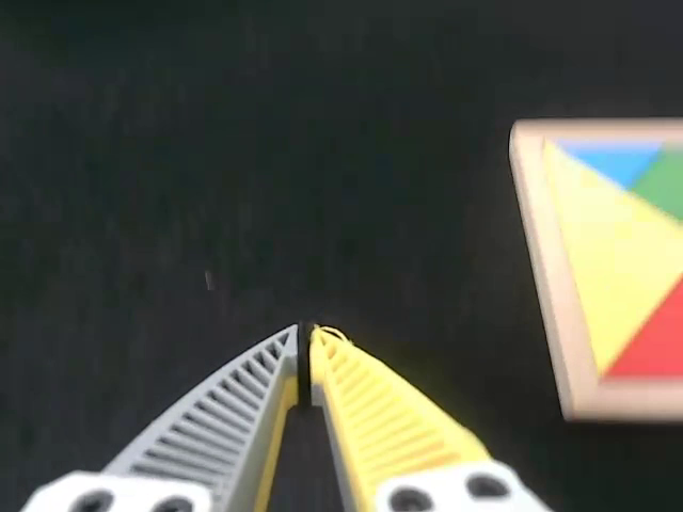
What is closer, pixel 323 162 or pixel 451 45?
pixel 323 162

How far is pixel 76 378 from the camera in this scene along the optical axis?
0.551 ft

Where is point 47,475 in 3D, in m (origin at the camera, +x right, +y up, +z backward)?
(-0.091, -0.072, -0.156)

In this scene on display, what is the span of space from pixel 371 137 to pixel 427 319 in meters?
0.08

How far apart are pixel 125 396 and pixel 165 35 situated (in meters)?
0.17

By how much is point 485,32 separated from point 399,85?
0.05 meters

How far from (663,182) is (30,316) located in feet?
0.80

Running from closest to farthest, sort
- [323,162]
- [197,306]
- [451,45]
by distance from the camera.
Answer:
[197,306]
[323,162]
[451,45]

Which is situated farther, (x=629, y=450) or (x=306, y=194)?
(x=306, y=194)

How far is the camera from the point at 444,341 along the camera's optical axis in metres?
0.17

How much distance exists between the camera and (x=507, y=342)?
165 mm

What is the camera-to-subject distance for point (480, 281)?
0.575 ft

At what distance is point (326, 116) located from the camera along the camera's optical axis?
21.3cm

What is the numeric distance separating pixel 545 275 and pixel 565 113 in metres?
0.08

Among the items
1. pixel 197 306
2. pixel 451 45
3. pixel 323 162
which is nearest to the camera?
pixel 197 306

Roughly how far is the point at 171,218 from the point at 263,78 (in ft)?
0.26

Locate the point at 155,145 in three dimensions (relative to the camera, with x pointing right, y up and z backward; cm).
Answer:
(-7.6, 4.5, -21.0)

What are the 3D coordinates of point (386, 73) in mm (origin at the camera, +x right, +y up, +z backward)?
(26, 81, -222)

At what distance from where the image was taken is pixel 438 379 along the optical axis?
161mm

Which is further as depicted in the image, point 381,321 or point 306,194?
point 306,194

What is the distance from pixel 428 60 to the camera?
224 millimetres

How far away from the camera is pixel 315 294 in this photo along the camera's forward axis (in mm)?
176

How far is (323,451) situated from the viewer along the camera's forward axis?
0.15 meters
